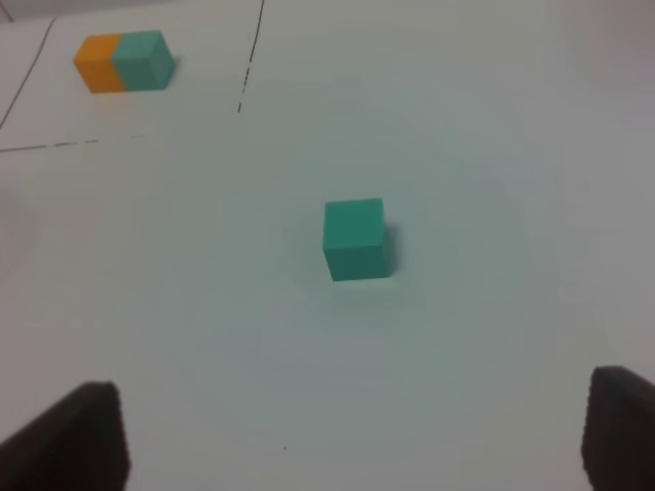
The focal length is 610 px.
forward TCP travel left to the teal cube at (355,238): 276 mm
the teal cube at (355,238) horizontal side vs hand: right
